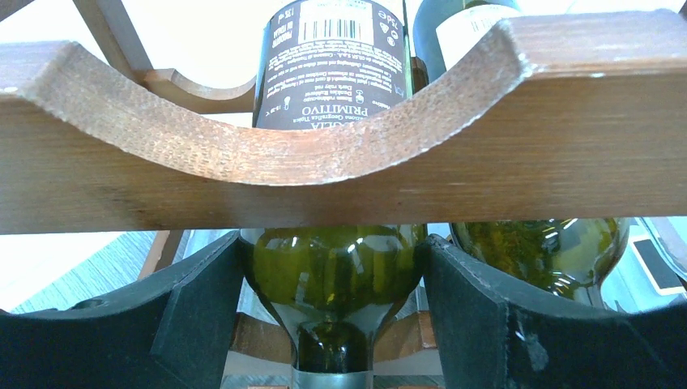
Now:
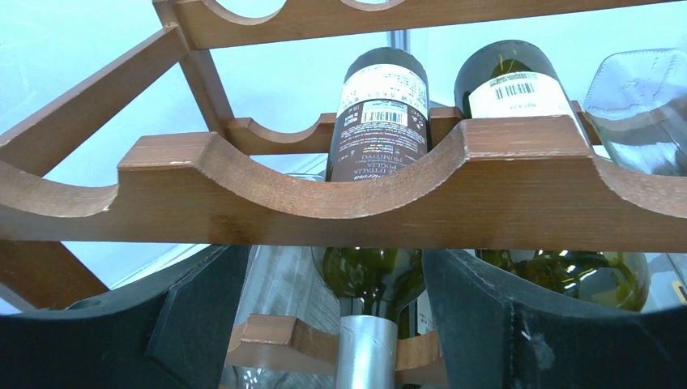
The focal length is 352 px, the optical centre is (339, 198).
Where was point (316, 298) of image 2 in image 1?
hidden
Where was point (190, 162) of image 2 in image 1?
[17, 90]
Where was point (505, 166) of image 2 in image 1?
[585, 88]
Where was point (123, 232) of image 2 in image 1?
out of view
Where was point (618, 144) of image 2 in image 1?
hidden
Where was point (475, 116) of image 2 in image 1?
[443, 62]
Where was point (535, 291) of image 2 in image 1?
on the gripper
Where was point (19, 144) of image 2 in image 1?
out of view
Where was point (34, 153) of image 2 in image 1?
out of view
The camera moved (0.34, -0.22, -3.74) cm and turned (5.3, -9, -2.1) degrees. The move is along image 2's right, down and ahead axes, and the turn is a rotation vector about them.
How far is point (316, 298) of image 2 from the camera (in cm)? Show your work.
Match in image 1: hidden, so can't triangulate
Depth by eye ~ 33.8 cm
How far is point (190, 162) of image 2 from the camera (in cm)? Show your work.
Match in image 1: (17, 90)
Lens distortion: small
With the camera's turn undone = (17, 90) rotated by (-5.3, 9, 2.1) degrees = (115, 126)
Parallax in x = 115 - 190 = -75 px
Pixels from centre = 115 - 339 = -224 px
Depth = (focal length * move right - pixels from centre * move ahead) / parallax = (352 * 0.34 - (-224) * (-3.74)) / (-75) = (119.68 - 837.76) / (-75) = -718.08 / (-75) = 9.6 cm
